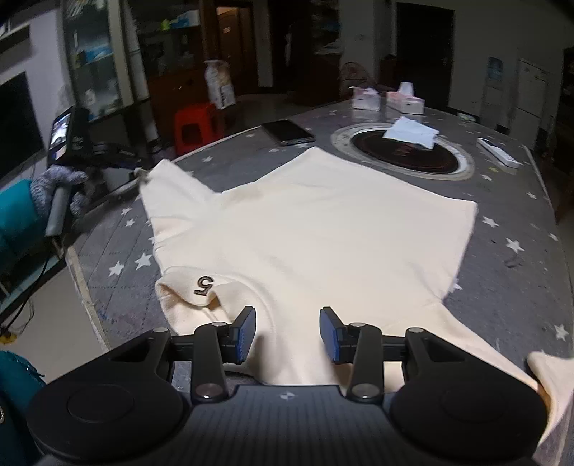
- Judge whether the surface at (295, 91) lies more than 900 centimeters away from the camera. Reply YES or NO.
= NO
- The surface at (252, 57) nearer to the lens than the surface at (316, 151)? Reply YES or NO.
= NO
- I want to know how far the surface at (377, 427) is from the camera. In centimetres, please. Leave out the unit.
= 4.2
